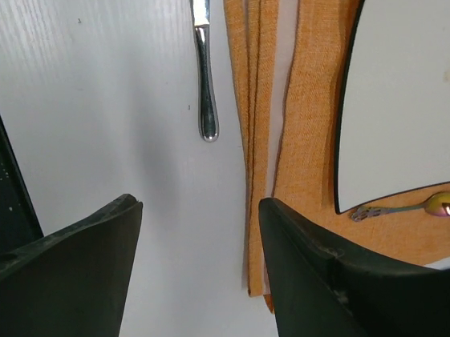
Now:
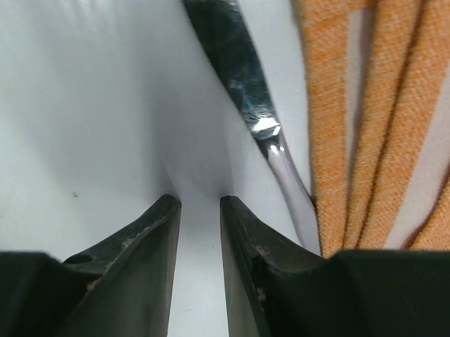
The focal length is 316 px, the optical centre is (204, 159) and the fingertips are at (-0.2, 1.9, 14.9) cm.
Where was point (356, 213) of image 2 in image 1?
[252, 47]
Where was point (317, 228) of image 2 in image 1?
[230, 64]
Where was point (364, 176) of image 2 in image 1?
[253, 17]
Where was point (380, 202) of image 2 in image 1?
[264, 35]
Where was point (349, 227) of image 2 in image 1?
[250, 61]
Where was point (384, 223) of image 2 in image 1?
[269, 54]
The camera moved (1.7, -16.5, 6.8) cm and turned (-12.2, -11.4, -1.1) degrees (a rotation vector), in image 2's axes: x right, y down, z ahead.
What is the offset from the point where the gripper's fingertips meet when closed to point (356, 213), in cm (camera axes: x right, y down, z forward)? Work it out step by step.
Match in image 1: (252, 47)
Lens distortion: small
Without the rotation = (252, 47) rotated by (12.2, 11.4, 1.1) degrees = (332, -44)
Disparity in y = -44 - 213 = -257 px
Pixels from centre = -44 - 159 = -203 px
Depth = (focal length * move down - pixels from centre * move ahead) / disparity = (316 * (-16.5) - (-203) * 6.8) / (-257) = (-5214 - (-1380.4)) / (-257) = -3833.6 / (-257) = 14.9 cm
Right of the camera = (x - centre x) * depth / focal length = (356 - 204) * 14.9 / 316 = 7.2 cm
Down from the camera = (y - centre y) * depth / focal length = (213 - 159) * 14.9 / 316 = 2.5 cm
Offset = (right, down, depth) - fingertips = (7.2, 2.5, 14.9) - (-0.2, 1.9, 14.9) = (7.4, 0.6, 0.0) cm
Between the fingers? no
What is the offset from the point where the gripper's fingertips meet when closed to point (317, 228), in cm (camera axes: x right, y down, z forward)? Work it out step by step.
Match in image 1: (230, 64)
Lens distortion: small
Without the rotation = (230, 64) rotated by (12.2, 11.4, 1.1) degrees = (304, -20)
Disparity in y = -20 - 228 = -248 px
Pixels from centre = -20 - 159 = -179 px
Depth = (focal length * move down - pixels from centre * move ahead) / disparity = (316 * (-16.5) - (-179) * 6.8) / (-248) = (-5214 - (-1217.2)) / (-248) = -3996.8 / (-248) = 16.1 cm
Right of the camera = (x - centre x) * depth / focal length = (317 - 204) * 16.1 / 316 = 5.8 cm
Down from the camera = (y - centre y) * depth / focal length = (228 - 159) * 16.1 / 316 = 3.5 cm
Offset = (right, down, depth) - fingertips = (5.8, 3.5, 16.1) - (-0.2, 1.9, 14.9) = (6.0, 1.6, 1.2) cm
Between the fingers? no
